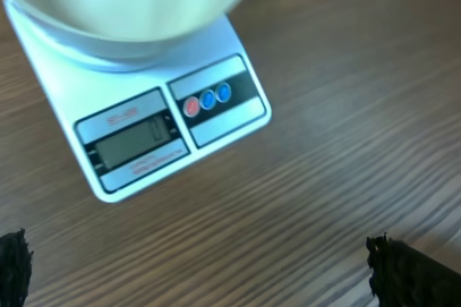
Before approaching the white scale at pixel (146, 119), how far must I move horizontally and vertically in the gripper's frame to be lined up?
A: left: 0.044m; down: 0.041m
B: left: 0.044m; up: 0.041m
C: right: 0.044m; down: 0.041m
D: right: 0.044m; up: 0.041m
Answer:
A
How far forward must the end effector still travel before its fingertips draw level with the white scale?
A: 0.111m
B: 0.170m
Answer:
B
